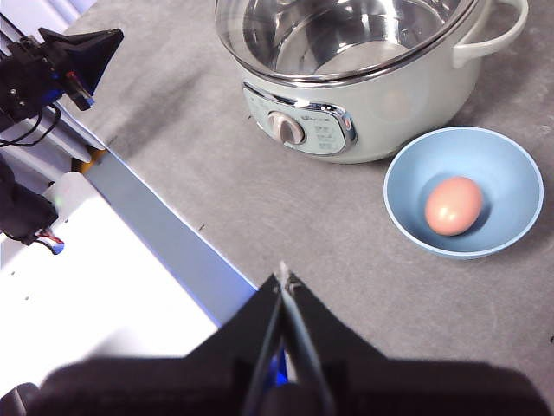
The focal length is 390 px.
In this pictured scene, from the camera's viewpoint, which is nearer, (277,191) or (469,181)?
(469,181)

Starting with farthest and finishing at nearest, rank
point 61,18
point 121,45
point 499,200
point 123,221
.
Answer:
1. point 61,18
2. point 121,45
3. point 123,221
4. point 499,200

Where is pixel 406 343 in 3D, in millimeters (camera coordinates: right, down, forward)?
(105, 118, 336)

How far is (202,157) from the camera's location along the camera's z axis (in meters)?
0.498

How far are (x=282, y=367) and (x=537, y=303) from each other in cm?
25.7

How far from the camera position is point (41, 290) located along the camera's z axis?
489 mm

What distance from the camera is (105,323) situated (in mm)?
442

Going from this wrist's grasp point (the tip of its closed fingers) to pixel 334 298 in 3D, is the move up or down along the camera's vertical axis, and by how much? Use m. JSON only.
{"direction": "down", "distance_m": 0.062}

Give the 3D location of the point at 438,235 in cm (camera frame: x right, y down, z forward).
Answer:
(14.1, 2.6, 35.8)

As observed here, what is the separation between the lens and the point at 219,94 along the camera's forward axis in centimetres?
54.0

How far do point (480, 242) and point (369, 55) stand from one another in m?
0.254

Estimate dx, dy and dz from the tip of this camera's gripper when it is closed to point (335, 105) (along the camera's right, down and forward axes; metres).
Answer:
(0.043, -0.110, 0.192)

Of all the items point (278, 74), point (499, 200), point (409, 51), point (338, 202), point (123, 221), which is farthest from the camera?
point (123, 221)

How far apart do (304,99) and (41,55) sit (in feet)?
0.887

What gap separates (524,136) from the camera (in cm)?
38.8

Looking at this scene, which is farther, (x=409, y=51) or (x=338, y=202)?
(x=338, y=202)

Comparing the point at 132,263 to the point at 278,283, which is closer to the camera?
the point at 278,283

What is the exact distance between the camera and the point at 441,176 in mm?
377

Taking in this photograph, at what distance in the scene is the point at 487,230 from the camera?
0.346 meters

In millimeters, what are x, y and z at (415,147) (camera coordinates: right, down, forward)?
(119, -54, 355)

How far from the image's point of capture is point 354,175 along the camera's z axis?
1.388ft

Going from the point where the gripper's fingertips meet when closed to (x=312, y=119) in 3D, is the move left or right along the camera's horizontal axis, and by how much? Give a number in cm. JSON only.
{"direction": "right", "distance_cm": 2.5}

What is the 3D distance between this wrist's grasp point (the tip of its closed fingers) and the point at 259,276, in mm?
276

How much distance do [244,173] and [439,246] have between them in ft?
0.764

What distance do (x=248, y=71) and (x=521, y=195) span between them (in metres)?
0.258

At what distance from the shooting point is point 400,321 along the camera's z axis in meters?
0.346

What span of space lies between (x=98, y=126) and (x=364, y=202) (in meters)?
0.419
